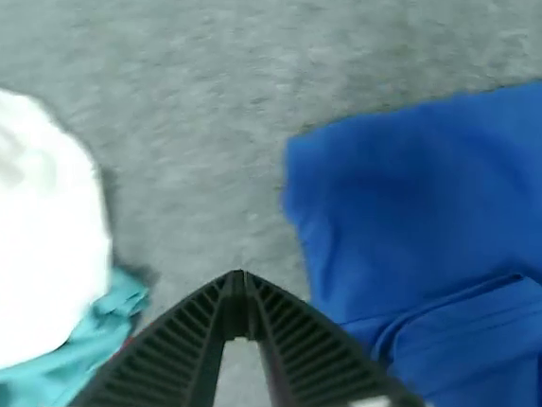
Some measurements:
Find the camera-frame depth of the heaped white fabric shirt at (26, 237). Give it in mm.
253 millimetres
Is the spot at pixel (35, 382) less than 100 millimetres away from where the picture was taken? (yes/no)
no
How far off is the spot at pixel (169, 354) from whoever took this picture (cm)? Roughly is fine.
9 centimetres
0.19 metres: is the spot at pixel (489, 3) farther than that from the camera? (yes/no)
yes
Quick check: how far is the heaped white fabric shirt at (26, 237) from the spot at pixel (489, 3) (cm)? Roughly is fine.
31 centimetres
